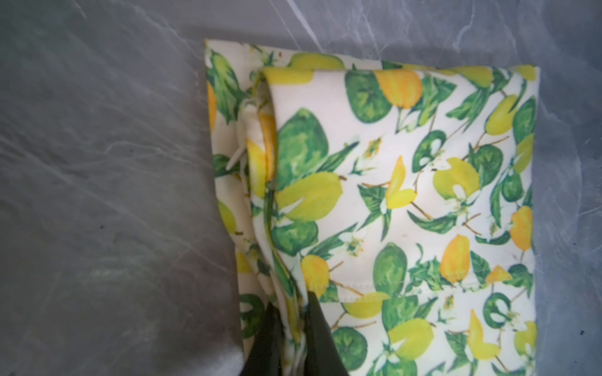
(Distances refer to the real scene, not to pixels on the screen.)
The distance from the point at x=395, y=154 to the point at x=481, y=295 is 103 mm.
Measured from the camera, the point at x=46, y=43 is 71 mm away.
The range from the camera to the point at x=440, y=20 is 130 mm.
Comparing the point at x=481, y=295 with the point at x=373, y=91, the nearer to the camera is the point at x=373, y=91.
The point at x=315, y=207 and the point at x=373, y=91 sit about 45 mm from each other.
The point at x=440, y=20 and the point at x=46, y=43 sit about 191 mm from each other.
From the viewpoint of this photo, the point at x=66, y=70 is 73 mm away.
